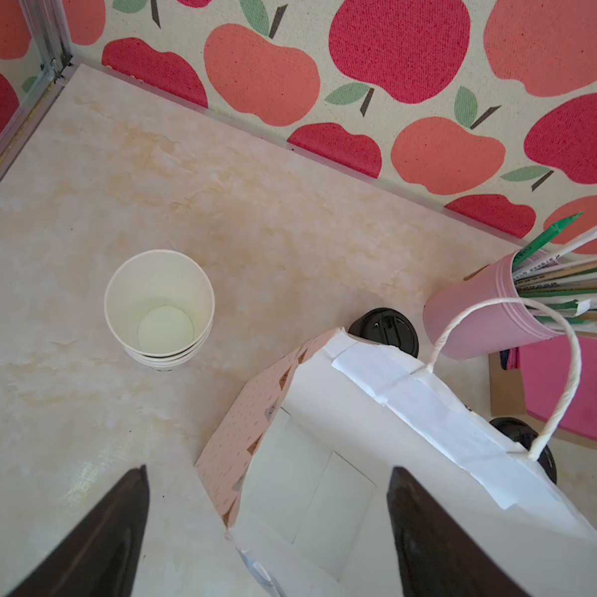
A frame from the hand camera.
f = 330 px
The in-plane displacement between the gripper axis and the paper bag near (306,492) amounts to 4.6 centimeters to the right and 29.6 centimeters down.
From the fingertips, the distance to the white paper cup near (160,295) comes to 28.4 centimeters.
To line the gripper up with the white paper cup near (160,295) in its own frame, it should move 11.3 centimeters to the left and 7.3 centimeters down.
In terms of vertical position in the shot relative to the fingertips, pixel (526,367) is further up.
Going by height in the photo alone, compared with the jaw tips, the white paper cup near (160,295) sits higher.
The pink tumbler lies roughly 43.8 centimeters from the fingertips.
